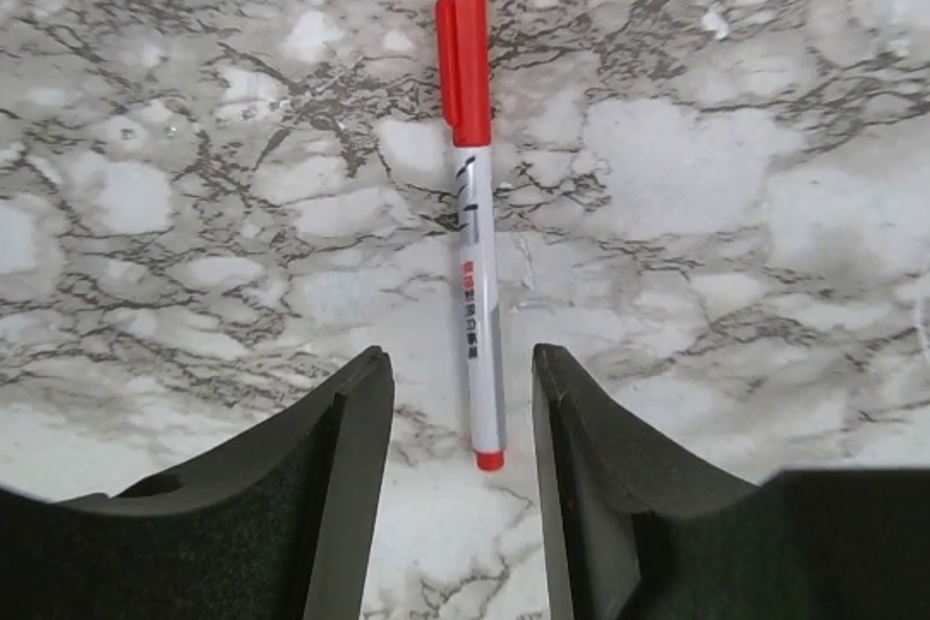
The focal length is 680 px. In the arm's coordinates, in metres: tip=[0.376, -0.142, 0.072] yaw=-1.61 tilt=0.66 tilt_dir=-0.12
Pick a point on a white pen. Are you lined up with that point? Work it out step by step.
White pen: at (462, 12)
Where the gripper would land if lowered straight down: (457, 302)
Error right in the image ≈ 0.003 m
Error up in the image ≈ 0.079 m
Image right, in the arm's axes = (cos(yaw), sin(yaw)) = (cos(-1.61), sin(-1.61)) = (-0.039, -0.999)
Image up, in the arm's axes = (-sin(yaw), cos(yaw)) = (0.999, -0.039)
Move = error right · image right + error up · image up = 0.003 · (-0.039, -0.999) + 0.079 · (0.999, -0.039) = (0.079, -0.006) m
New position = tip + move = (0.376, -0.142) + (0.079, -0.006) = (0.455, -0.148) m
Distance to move = √(0.079² + (-0.006)²) = 0.079 m
Lined up (within 0.02 m)? 0.079 ≥ 0.02, so no
